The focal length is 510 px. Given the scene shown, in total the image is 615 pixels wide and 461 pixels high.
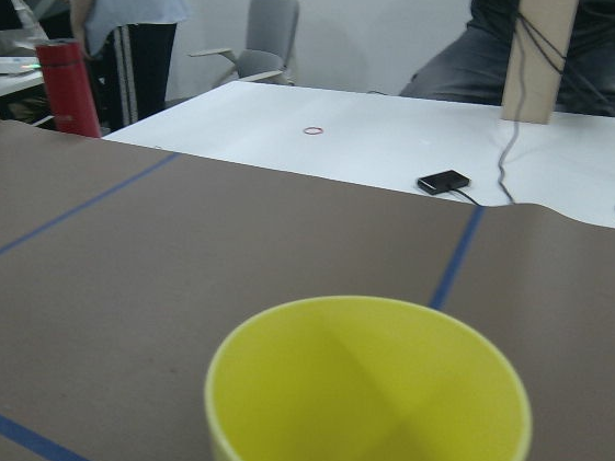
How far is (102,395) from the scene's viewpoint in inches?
13.31

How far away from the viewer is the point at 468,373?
131mm

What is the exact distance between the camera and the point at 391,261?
0.455 meters

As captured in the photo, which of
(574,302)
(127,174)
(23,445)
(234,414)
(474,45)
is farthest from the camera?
(474,45)

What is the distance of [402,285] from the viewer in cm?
42.5

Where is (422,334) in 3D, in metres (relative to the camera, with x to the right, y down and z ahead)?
(0.032, 0.029, 0.142)

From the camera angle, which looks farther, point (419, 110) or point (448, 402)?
point (419, 110)

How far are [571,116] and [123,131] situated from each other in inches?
37.38

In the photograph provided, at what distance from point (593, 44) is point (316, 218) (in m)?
1.009

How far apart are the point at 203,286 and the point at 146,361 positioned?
8.9 cm

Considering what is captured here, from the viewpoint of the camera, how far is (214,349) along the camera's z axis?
37.0 cm

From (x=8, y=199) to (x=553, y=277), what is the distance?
0.583 metres

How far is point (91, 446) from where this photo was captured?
306mm

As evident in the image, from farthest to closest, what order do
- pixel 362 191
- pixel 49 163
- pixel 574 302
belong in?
pixel 49 163, pixel 362 191, pixel 574 302

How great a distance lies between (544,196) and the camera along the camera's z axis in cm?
77.4

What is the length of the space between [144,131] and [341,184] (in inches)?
25.77

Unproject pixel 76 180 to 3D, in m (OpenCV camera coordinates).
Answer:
(-0.286, -0.062, 0.632)

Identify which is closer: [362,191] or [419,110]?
[362,191]

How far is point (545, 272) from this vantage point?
431 millimetres

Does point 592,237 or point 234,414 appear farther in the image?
point 592,237

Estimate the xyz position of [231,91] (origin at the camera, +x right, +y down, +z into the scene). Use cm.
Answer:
(-19.6, -36.2, 132.6)

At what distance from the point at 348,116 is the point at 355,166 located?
0.267 meters

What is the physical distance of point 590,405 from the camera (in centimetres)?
31.3
